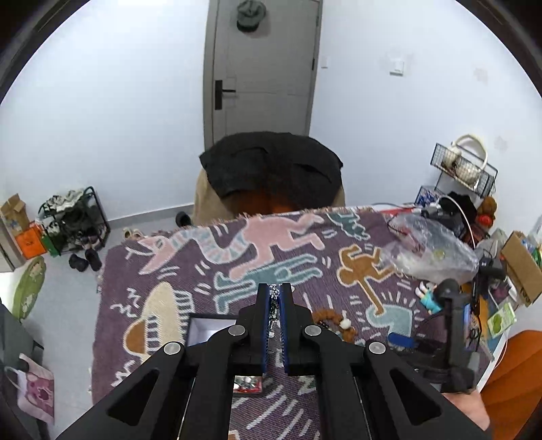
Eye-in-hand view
**Which of the spot at pixel (239, 330) and the spot at pixel (425, 178) is at the front, depth-wise?**
spot at pixel (239, 330)

**At what distance from the camera does the spot at pixel (397, 251) appear in inches?**
17.3

**Compare the depth of the spot at pixel (191, 124) and the spot at pixel (421, 366); which is closer to the camera?**
spot at pixel (421, 366)

**Distance of the spot at pixel (421, 366) relative to the spot at pixel (397, 251) in inches?**
13.2

**Depth to the spot at pixel (239, 149), please. Give it in inches.**
24.4

**Please give distance of the spot at pixel (239, 149) from the spot at pixel (239, 330). Give it in inches.**
25.0

